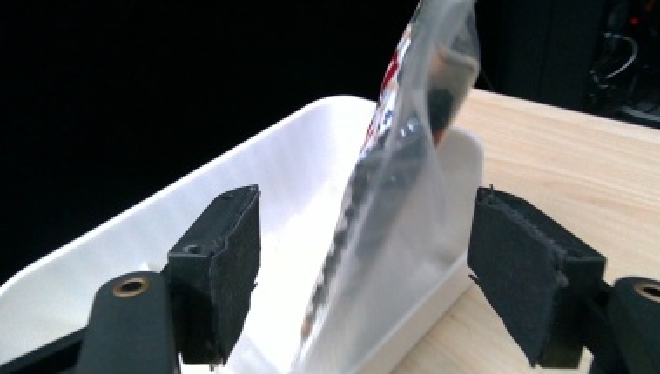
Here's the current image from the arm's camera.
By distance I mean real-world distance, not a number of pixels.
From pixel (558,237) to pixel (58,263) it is 0.229 meters.
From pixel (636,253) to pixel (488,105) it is 0.204 meters.
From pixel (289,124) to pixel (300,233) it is 0.086 meters.
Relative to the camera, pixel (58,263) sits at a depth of 0.200 meters.
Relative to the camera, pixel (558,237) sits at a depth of 0.074 meters.
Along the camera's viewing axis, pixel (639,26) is 1.271 meters out.
